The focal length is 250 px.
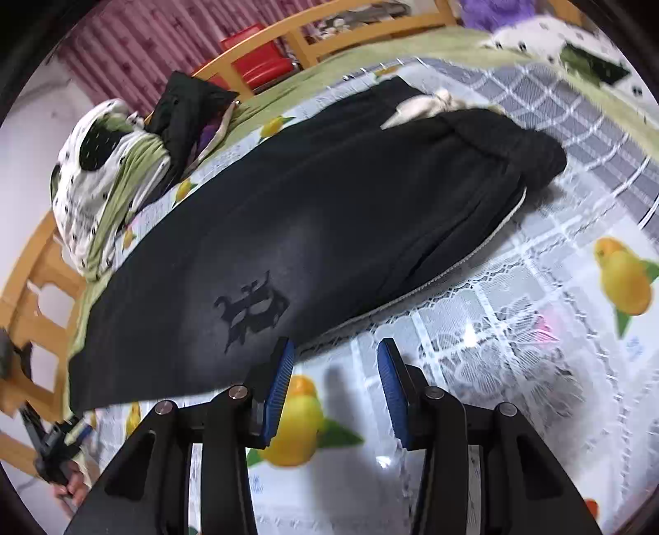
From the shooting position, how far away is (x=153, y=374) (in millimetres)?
190

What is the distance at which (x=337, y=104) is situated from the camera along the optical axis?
0.979 ft

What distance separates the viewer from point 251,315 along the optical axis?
163mm

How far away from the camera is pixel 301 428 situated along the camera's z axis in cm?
12.0

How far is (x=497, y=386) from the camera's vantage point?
9.0cm

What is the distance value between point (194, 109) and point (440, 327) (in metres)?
0.774

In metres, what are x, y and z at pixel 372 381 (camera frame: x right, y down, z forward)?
(0.019, 0.051, 0.120)

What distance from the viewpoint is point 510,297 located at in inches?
4.25

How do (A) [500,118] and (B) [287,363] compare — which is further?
(A) [500,118]

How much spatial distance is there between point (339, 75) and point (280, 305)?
0.668 m

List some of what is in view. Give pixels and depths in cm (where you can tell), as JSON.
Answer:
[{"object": "pants", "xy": [330, 214], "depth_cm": 17.2}, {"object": "wooden bed rail", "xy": [37, 280]}]

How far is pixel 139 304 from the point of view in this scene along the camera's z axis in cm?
24.9

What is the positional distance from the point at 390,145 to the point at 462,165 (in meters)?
0.062

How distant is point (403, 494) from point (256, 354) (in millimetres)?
117

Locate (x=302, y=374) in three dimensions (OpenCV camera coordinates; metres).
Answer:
(-0.019, 0.055, 0.140)

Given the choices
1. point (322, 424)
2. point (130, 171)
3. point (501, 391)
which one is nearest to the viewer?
point (501, 391)

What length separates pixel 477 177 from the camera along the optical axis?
0.131 meters

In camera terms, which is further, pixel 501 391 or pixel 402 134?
pixel 402 134
